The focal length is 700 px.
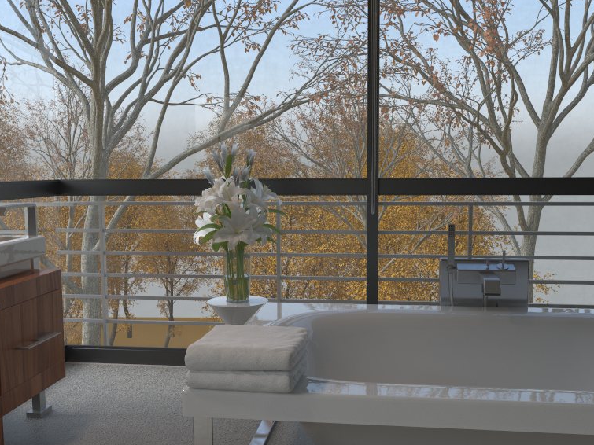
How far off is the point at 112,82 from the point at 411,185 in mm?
15393

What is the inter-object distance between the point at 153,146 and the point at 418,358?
570 inches

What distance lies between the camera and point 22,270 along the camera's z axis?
2926 mm

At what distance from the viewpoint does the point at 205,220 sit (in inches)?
137

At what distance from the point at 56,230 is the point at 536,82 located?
18.4 feet

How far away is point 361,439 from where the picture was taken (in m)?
2.23

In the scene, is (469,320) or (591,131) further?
(591,131)

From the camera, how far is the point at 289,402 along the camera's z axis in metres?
1.97

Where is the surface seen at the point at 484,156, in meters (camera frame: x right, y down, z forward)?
(1.43, -0.50, 5.36)

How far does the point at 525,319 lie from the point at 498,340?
15 cm

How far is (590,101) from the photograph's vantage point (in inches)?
206

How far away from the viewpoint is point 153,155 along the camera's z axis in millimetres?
16547

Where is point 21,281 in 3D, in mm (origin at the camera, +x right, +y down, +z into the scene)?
(-1079, 230, 2723)

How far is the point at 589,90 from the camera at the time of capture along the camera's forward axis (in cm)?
529

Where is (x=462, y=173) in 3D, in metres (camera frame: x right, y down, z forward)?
(4.38, -1.30, 18.57)

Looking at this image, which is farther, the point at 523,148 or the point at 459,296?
the point at 523,148

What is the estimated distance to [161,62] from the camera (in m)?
6.20

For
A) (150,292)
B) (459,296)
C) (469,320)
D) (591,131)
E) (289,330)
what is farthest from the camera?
(150,292)

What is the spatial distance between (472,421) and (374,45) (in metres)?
2.34

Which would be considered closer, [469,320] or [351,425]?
[351,425]

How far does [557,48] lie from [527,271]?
14390 mm

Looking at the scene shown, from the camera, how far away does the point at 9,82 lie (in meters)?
5.66

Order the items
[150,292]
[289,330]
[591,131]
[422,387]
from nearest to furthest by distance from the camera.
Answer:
[422,387]
[289,330]
[591,131]
[150,292]
